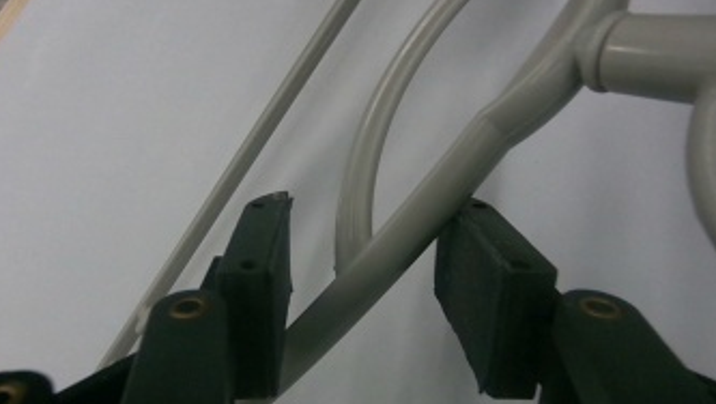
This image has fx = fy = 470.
Is the spot at <702, 87> nearer to the camera than the spot at <332, 383>, or the other way round? -> The spot at <702, 87>.
Looking at this photo, what's the depth of the spot at <314, 291>? In millimetres, please. -> 171 millimetres.
What distance is the spot at <405, 374> from the camera at? In millimetres, please. -> 148 millimetres.
Does the spot at <76, 142> sit beyond the 530 millimetres mark from the camera? -> Nope.
Quick one: depth of the spot at <499, 3>? In millimetres, please. -> 209 millimetres.
How far from the camera would you say the spot at <22, 179> is? In millimetres, please. -> 261 millimetres.
Kindly provide the distance between the spot at <702, 87> and the spot at <405, 374>. In millimetres, please. -> 112 millimetres.
